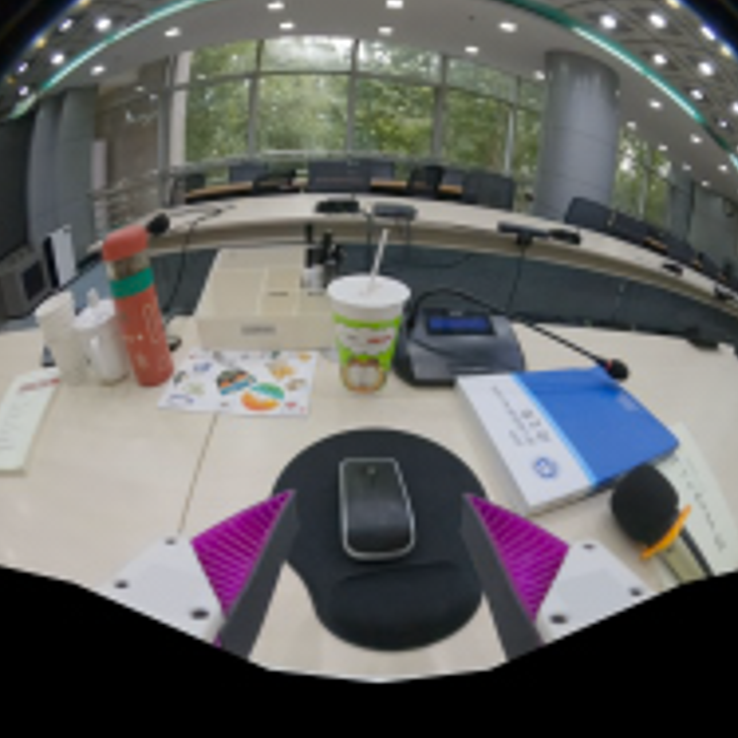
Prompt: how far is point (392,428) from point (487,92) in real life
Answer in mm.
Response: 5964

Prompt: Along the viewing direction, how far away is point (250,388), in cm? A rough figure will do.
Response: 44

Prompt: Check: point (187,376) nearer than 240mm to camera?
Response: No

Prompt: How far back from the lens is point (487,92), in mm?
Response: 3889

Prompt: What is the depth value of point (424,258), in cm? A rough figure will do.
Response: 181

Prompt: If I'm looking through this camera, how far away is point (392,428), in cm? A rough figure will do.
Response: 40

